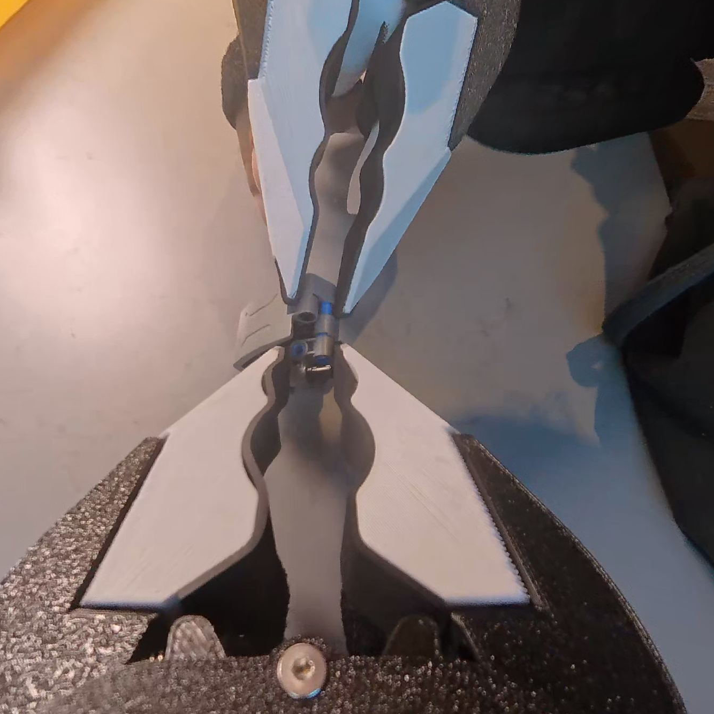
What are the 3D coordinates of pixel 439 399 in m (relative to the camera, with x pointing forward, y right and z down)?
(0.196, 0.035, 0.020)

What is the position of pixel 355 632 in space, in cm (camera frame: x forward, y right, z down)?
(14.3, -0.1, 9.8)

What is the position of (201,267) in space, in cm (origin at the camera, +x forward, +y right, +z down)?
(21.1, -7.8, -4.3)

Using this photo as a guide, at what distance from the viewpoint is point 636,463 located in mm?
196

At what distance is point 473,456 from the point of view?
0.092 metres

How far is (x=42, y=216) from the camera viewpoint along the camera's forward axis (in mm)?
211

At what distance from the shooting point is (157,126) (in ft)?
0.836

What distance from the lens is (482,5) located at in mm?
154

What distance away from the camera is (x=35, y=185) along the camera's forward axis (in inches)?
8.66

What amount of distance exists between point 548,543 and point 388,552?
2.7 cm

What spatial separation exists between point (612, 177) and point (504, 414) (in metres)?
0.183

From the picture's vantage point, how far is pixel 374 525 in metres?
0.074

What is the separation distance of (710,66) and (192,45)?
0.333 m

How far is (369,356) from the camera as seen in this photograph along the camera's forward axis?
0.662 ft

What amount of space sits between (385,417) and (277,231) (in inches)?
2.94

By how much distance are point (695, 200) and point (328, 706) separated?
30.8cm

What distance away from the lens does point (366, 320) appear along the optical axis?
0.692 ft
